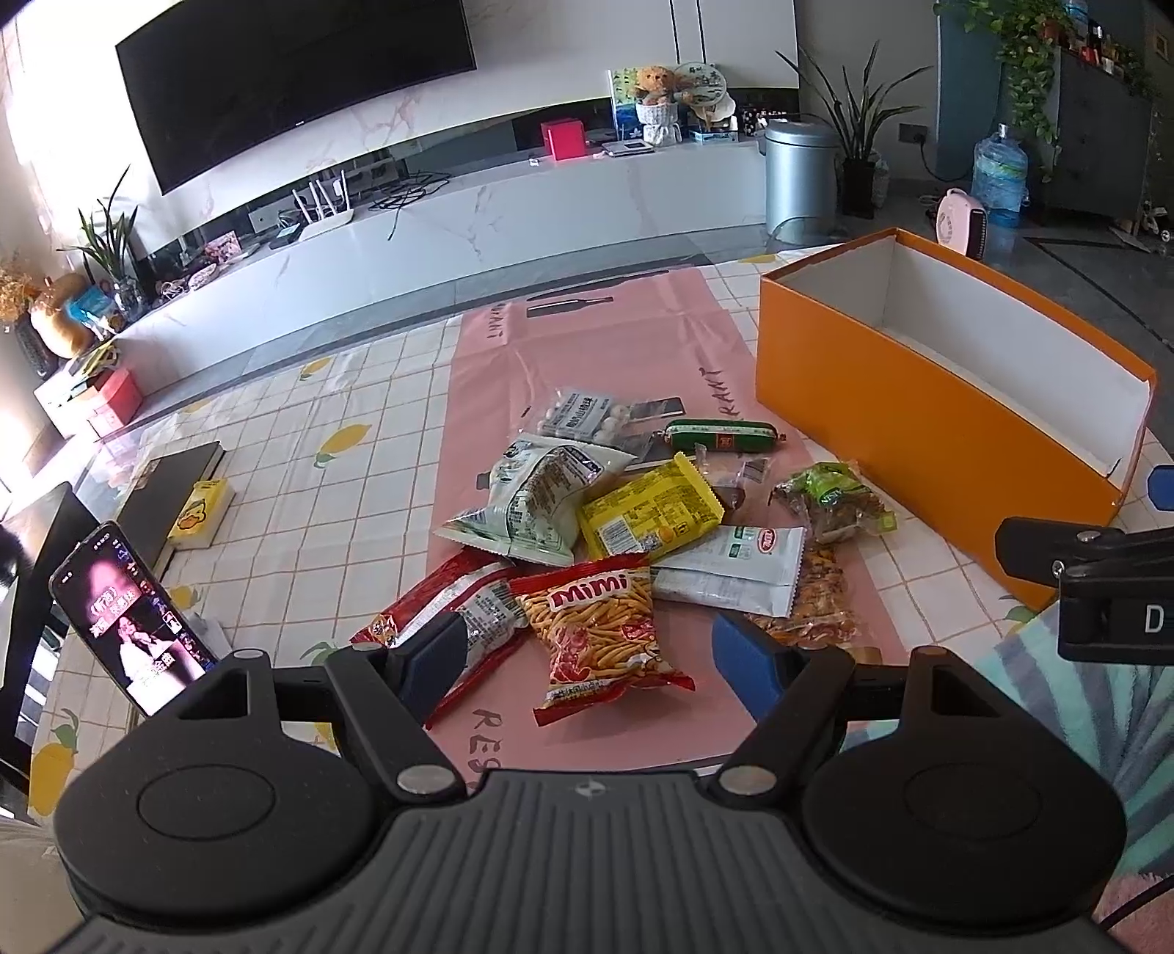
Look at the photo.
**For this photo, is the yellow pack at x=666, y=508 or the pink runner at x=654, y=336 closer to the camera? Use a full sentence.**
Comparing the yellow pack at x=666, y=508 and the pink runner at x=654, y=336, the smaller distance from the camera belongs to the yellow pack.

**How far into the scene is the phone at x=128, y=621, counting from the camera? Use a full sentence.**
The camera is separated from the phone at x=128, y=621 by 24.4 cm.

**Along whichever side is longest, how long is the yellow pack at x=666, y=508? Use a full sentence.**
The maximum extent of the yellow pack at x=666, y=508 is roughly 8.7 cm.

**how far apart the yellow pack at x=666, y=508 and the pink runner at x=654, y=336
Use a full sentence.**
The distance from the yellow pack at x=666, y=508 to the pink runner at x=654, y=336 is 25.4 cm.

